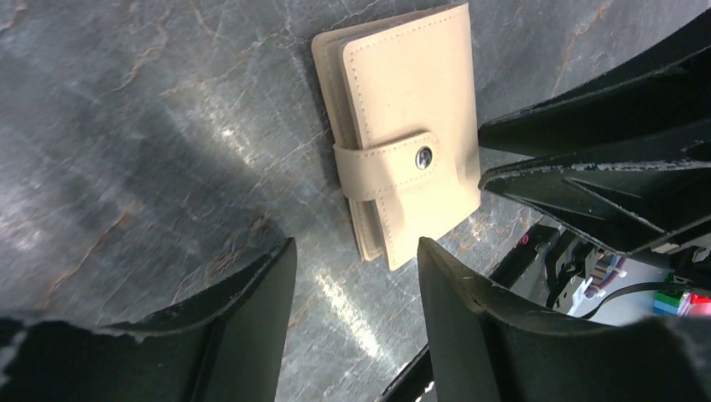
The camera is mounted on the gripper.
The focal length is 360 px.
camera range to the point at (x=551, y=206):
176 mm.
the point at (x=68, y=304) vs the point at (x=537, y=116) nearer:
The point at (x=68, y=304).
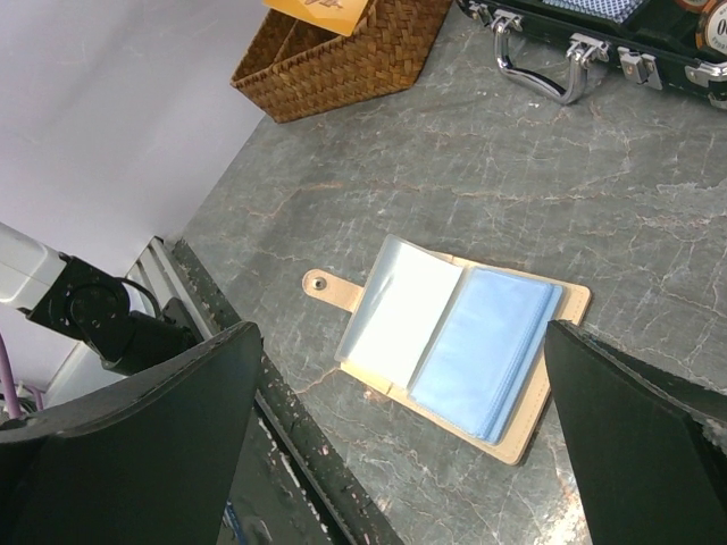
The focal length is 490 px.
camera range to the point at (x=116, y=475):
79 mm.
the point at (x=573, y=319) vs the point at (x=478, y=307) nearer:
The point at (x=573, y=319).
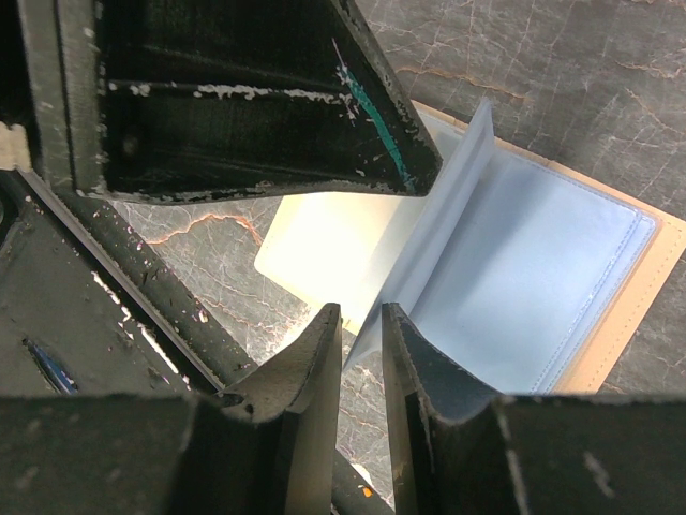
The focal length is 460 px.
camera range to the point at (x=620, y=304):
170 mm.
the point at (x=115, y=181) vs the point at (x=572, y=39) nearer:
The point at (x=115, y=181).
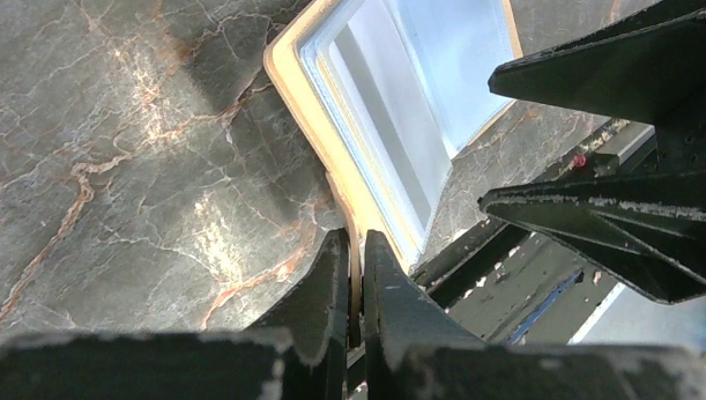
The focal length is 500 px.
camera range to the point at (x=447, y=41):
221 mm.
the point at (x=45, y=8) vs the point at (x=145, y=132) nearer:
The point at (x=45, y=8).
